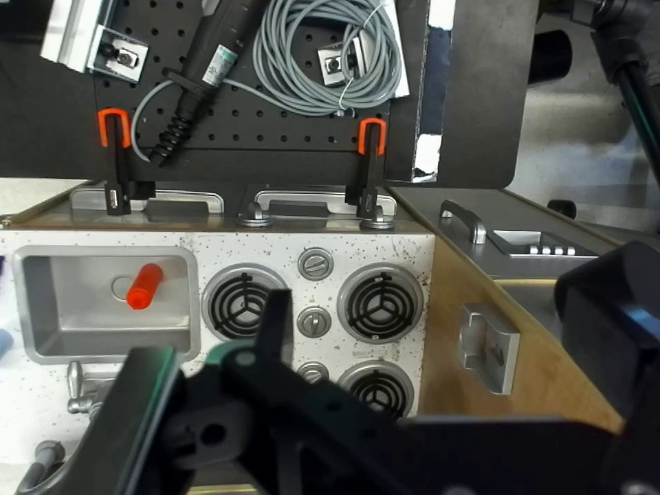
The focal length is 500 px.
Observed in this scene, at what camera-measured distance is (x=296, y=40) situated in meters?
0.676

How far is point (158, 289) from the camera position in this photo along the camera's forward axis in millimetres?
810

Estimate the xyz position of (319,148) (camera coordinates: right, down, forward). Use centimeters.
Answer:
(-1.5, -14.4, 73.2)

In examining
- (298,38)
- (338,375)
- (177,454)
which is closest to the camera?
(177,454)

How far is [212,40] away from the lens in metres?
0.642

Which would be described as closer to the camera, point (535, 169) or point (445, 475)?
point (445, 475)

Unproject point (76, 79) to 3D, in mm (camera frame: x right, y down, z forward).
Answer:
(-336, -223, 683)

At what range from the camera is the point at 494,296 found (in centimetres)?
56.0

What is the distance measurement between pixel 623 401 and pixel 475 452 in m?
0.064

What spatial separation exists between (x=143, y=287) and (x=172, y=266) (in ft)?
0.261

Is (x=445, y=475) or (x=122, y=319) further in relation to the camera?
(x=122, y=319)

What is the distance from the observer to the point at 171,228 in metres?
0.730

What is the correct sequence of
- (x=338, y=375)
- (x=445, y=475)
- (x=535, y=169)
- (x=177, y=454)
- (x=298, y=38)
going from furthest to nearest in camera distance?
(x=535, y=169), (x=338, y=375), (x=298, y=38), (x=177, y=454), (x=445, y=475)

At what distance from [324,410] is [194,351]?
0.717 m

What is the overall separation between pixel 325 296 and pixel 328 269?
4.4 centimetres

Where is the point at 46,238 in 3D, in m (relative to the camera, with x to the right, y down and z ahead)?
(-0.388, -0.013, 0.706)

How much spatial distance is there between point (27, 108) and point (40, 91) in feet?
0.102

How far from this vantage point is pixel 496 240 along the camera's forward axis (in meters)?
0.683

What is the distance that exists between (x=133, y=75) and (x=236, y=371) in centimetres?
66.5

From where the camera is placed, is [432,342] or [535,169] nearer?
[432,342]

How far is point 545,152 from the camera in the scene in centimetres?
134.4

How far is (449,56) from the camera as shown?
2.371 feet

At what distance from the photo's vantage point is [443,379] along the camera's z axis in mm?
710
